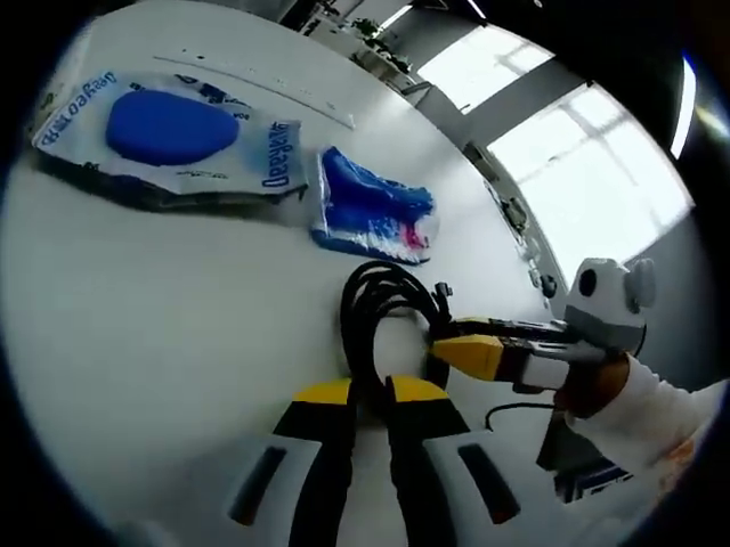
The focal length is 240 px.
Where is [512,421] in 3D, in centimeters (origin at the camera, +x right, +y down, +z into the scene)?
(19.8, 21.2, 24.8)

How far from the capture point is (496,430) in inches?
8.33

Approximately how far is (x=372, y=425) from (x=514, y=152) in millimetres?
2764

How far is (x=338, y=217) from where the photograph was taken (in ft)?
0.547

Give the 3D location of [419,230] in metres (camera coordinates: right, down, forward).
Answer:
(0.048, -0.041, 0.242)

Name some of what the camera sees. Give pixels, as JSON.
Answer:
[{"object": "large white-and-blue pouch", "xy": [171, 137]}]

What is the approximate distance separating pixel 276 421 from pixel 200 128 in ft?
0.582

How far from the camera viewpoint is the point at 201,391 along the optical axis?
7.2 cm

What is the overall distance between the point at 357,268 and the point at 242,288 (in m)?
0.078

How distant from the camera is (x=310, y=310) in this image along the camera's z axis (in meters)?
0.130

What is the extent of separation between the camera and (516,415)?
264 mm

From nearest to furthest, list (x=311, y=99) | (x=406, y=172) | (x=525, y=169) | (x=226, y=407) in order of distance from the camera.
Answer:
(x=226, y=407), (x=311, y=99), (x=406, y=172), (x=525, y=169)

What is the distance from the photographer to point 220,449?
0.064m

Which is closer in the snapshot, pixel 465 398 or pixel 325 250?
pixel 325 250

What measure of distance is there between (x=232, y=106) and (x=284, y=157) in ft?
0.271

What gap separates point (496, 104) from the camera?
2.074 metres

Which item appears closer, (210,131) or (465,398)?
(210,131)

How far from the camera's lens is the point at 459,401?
0.185 meters
